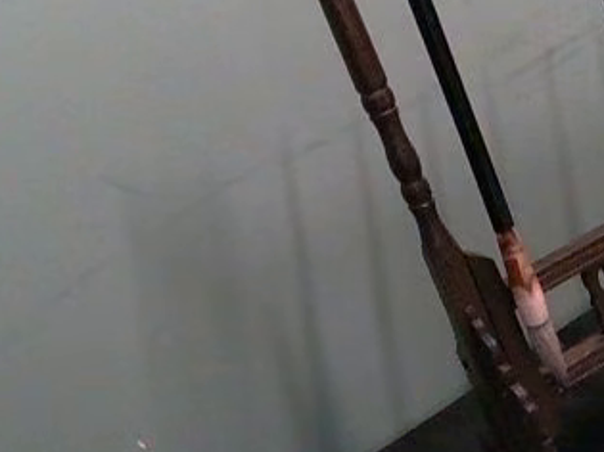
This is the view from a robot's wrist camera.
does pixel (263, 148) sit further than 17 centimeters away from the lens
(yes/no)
yes
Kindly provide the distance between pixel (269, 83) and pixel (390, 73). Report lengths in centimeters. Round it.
Approximately 6 centimeters.
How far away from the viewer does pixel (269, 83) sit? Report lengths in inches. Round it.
15 inches or so.
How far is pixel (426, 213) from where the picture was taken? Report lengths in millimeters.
257 millimeters.
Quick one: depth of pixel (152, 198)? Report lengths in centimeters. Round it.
I'd estimate 38 centimeters.
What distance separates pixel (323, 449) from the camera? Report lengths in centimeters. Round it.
The depth is 43 centimeters.
